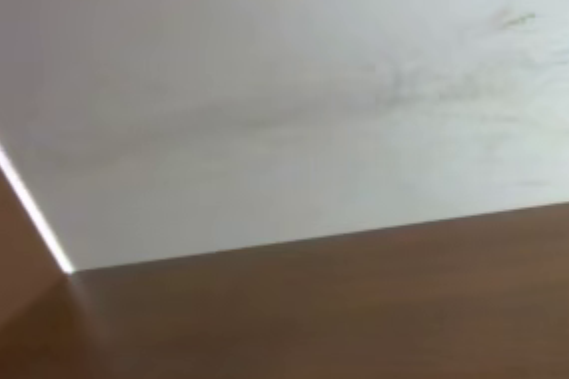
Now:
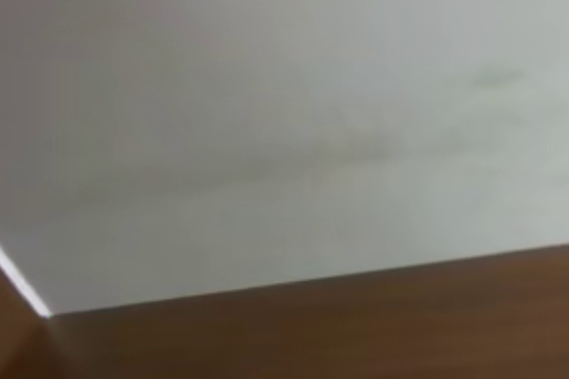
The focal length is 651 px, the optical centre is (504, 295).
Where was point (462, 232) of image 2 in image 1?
[473, 186]
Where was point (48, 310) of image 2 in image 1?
[72, 266]
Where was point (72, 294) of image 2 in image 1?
[95, 249]
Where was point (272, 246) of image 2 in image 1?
[287, 200]
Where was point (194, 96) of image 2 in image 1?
[221, 41]
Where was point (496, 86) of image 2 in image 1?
[508, 30]
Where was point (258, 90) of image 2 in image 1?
[281, 35]
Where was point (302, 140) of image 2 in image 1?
[321, 87]
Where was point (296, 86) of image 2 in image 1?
[317, 31]
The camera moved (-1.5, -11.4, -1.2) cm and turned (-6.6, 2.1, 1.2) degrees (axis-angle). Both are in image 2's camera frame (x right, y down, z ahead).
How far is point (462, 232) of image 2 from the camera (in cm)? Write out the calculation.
Match in image 1: (473, 186)
Lens distortion: small
Corrected for the turn = (473, 186) rotated by (6.6, -2.1, -1.2) degrees = (445, 108)
Disparity in y = 108 - 232 = -124 px
Pixels from centre = 108 - 295 = -187 px
Depth = (focal length * move down - pixels from centre * move ahead) / disparity = (651 * (-11.4) - (-187) * (-1.2)) / (-124) = (-7421.4 - 224.4) / (-124) = -7645.8 / (-124) = 61.7 cm
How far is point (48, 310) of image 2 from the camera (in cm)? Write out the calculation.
Match in image 1: (72, 266)
Lens distortion: too large to triangulate
Depth by eye ≈ 69.0 cm
